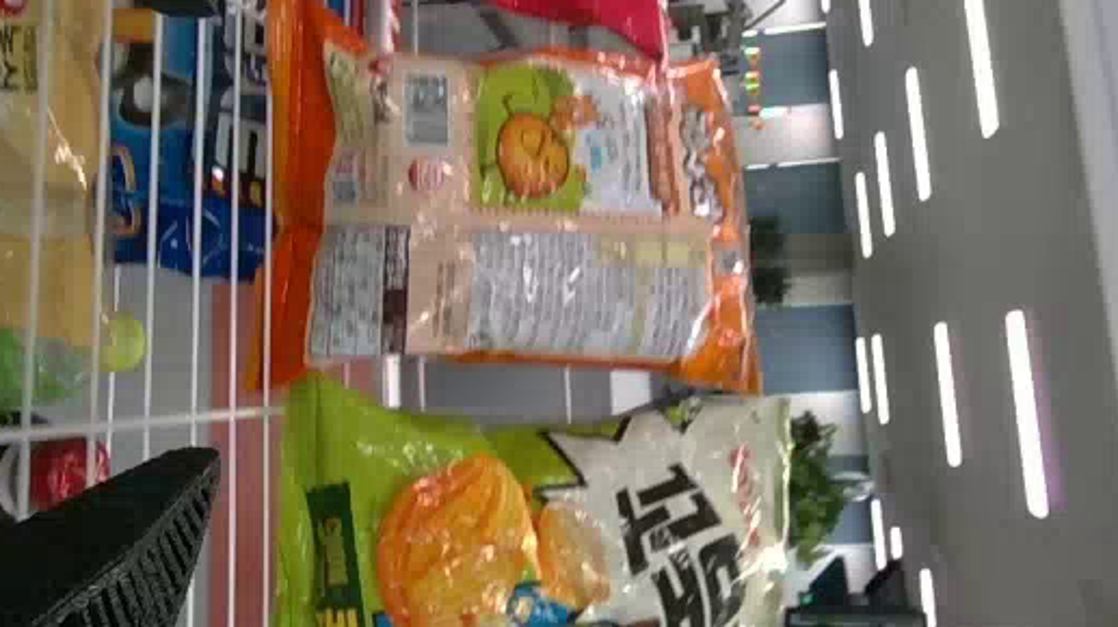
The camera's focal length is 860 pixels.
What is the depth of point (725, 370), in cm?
40.9
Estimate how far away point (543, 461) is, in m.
0.369
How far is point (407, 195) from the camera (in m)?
0.341
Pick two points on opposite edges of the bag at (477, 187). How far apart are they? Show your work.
Real span ≈ 21.9 cm
Edge pixels: (277, 184), (740, 191)
Span in pixels = √((740 - 277)² + (191 - 184)²) = 463 px
